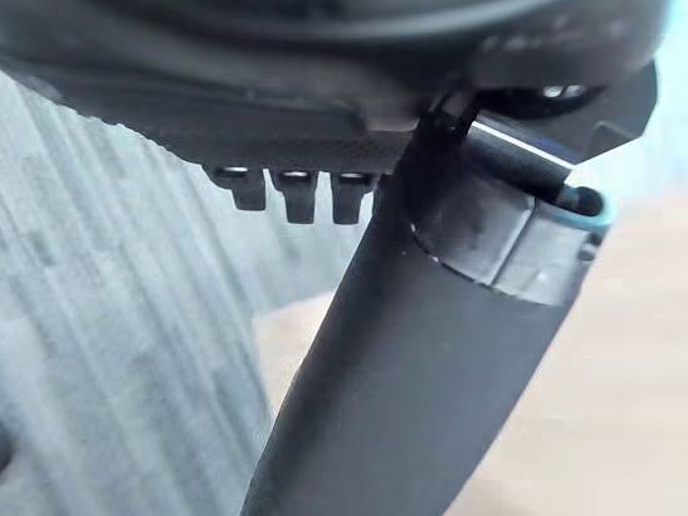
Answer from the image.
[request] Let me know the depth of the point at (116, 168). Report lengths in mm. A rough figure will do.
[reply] Maybe 608mm.
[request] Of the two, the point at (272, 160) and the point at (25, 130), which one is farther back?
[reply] Farther: the point at (25, 130)
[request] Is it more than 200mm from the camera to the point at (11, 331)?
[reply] Yes.
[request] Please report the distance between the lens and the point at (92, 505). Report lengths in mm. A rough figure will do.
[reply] 480mm from the camera.
